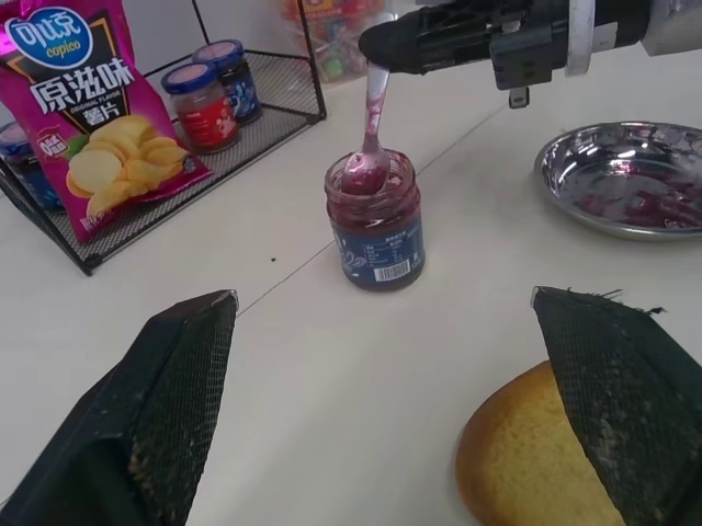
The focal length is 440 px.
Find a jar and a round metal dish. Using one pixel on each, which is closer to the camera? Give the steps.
Jar: pixel (376, 227), depth ≈ 25.8 cm
Round metal dish: pixel (625, 178), depth ≈ 32.8 cm
Comparison: 25.8 < 32.8
Closer to the camera: jar
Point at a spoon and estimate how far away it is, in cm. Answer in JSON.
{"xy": [366, 170], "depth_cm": 25.8}
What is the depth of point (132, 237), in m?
0.392
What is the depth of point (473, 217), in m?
0.339
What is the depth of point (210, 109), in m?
0.461
